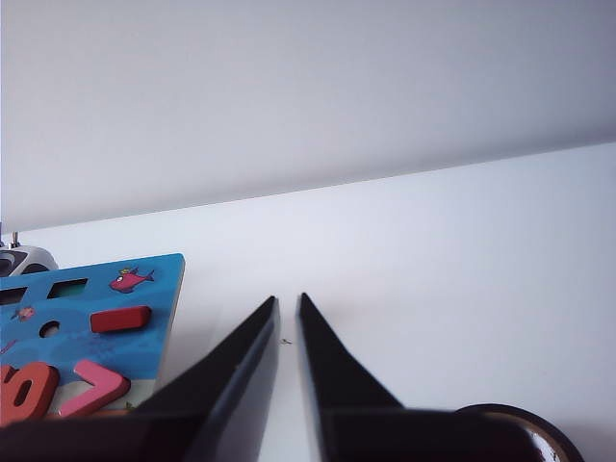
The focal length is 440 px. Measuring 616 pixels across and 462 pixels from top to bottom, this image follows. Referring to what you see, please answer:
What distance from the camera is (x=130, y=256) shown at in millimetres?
483

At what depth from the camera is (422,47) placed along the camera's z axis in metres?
0.493

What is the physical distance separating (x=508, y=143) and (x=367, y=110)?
0.598 feet

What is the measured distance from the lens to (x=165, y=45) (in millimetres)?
502

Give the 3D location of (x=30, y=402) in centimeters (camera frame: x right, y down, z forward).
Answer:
(-15.1, 9.2, 23.4)

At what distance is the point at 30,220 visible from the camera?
2.051 ft

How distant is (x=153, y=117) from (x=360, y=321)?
15.39 inches

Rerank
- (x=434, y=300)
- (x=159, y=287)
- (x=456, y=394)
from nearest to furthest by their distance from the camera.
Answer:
(x=456, y=394) < (x=159, y=287) < (x=434, y=300)

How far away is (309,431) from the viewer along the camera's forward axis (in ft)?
0.769

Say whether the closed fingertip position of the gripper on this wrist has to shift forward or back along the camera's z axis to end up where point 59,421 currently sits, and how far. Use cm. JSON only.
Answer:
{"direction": "back", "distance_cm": 7.4}

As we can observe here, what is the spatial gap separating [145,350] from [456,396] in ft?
0.578

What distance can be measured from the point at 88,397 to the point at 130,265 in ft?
0.327

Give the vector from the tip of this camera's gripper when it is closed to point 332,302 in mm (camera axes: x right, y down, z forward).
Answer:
(22, 31, 196)

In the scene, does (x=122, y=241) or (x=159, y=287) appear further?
(x=122, y=241)

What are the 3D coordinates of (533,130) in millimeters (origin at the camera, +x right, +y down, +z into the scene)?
(268, -123, 538)

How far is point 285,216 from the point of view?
0.497 meters

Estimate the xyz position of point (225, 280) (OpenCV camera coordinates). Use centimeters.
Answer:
(-8.0, 4.5, 39.5)

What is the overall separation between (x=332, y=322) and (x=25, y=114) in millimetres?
488

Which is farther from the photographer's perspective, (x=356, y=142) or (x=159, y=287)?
(x=356, y=142)

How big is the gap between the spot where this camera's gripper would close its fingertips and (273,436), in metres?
0.131

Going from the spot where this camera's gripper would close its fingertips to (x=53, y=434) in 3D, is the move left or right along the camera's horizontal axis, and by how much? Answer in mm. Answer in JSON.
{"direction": "left", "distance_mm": 27}

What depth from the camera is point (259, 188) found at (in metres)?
0.591

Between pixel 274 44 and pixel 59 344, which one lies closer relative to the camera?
pixel 59 344

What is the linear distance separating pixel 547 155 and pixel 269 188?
13.36 inches

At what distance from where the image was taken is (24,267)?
0.366 metres

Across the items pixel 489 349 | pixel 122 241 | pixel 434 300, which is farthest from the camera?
pixel 122 241

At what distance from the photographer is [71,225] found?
610 millimetres
